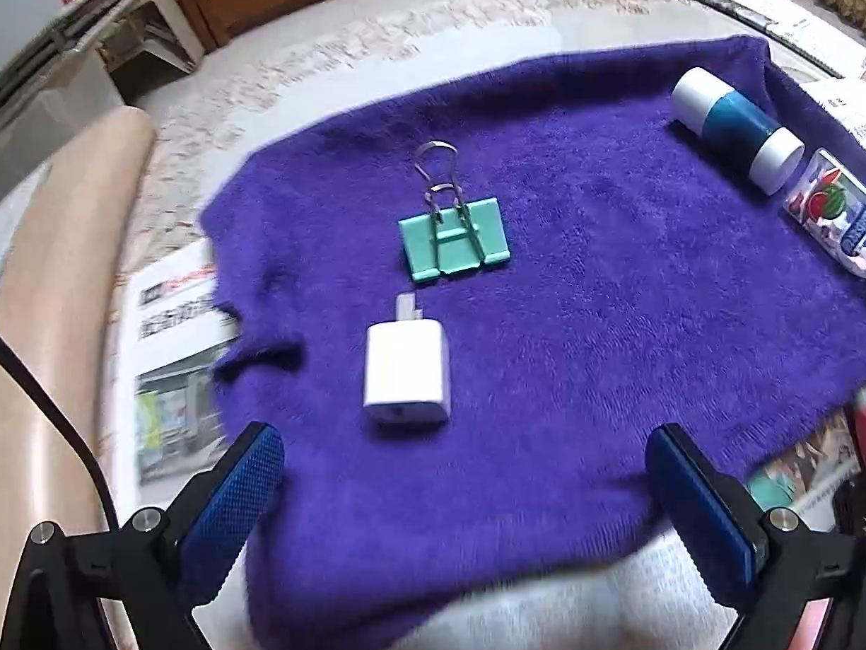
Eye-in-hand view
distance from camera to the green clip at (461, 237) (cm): 18
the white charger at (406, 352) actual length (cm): 5
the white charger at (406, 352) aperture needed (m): 0.03
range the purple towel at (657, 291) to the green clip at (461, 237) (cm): 8
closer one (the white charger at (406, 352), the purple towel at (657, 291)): white charger
